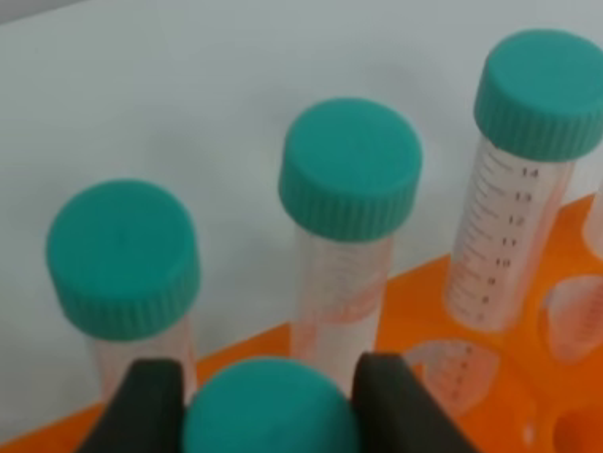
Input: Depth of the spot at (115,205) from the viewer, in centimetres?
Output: 17.1 centimetres
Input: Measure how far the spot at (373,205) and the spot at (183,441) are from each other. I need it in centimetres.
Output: 8.1 centimetres
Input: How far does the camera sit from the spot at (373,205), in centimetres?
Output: 17.8 centimetres
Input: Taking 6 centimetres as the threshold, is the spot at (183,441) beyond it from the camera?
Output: Yes
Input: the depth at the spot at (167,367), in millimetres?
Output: 116 millimetres
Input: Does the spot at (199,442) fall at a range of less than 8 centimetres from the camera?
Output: No
